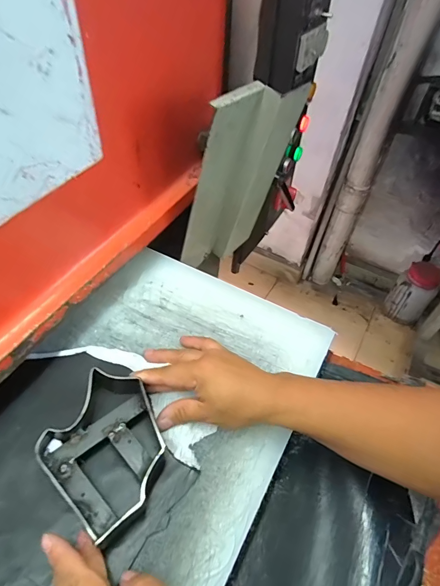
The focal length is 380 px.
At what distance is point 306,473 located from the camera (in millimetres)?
392

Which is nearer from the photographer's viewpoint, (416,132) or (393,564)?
(393,564)

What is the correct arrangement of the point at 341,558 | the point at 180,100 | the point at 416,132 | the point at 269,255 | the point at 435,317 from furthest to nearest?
1. the point at 269,255
2. the point at 435,317
3. the point at 416,132
4. the point at 180,100
5. the point at 341,558

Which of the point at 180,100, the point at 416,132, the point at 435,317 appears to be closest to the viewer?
the point at 180,100

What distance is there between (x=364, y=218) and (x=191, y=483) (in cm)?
168.1

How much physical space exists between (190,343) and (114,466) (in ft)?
0.50

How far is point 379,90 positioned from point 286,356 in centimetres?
137.6

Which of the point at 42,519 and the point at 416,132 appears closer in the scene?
the point at 42,519

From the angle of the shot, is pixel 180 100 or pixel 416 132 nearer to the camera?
pixel 180 100

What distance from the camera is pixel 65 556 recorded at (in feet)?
0.86

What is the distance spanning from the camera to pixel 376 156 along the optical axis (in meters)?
1.53

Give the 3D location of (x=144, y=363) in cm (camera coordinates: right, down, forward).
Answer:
(-8.6, 8.0, 42.3)

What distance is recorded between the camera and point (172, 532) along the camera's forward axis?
0.32 metres

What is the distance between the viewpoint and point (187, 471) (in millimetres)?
351

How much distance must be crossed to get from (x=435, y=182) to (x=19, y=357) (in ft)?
5.47

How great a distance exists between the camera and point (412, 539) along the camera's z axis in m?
0.34

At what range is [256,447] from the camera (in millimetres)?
371

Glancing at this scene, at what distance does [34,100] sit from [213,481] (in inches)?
14.24

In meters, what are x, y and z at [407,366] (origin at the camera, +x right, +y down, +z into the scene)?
(0.834, 0.331, 1.678)

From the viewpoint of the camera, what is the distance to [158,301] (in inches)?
19.36

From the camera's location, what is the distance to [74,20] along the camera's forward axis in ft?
0.98

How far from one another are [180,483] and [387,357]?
1.60 meters

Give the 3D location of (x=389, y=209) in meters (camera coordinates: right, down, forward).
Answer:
(0.760, -0.375, 1.708)
